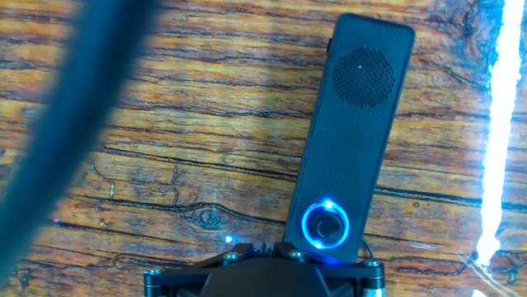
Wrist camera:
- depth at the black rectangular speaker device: 27.6 cm
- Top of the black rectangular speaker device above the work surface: 6.3 cm
